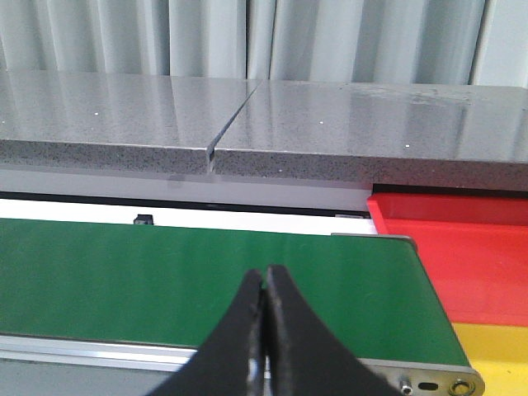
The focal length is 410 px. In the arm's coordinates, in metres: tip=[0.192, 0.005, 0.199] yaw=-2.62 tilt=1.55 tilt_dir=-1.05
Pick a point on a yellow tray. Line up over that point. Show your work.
Yellow tray: pixel (503, 355)
Where the gripper would land: below the image
Gap right in the image: about 0.194 m
Gap up in the image: about 0.164 m
Image right, in the arm's axes = (cos(yaw), sin(yaw)) = (cos(-2.62), sin(-2.62)) = (-0.867, -0.498)
Image up, in the arm's axes = (-sin(yaw), cos(yaw)) = (0.498, -0.867)
Move = gap right * image right + gap up * image up = 0.194 * (-0.867, -0.498) + 0.164 * (0.498, -0.867) = (-0.087, -0.239) m
New position = tip + move = (0.192, 0.005) + (-0.087, -0.239) = (0.105, -0.234) m
Length of the move = sqrt((-0.087)^2 + (-0.239)^2) = 0.254 m
Lined up before moving (within 0.02 m)? 0.254 >= 0.02, so no
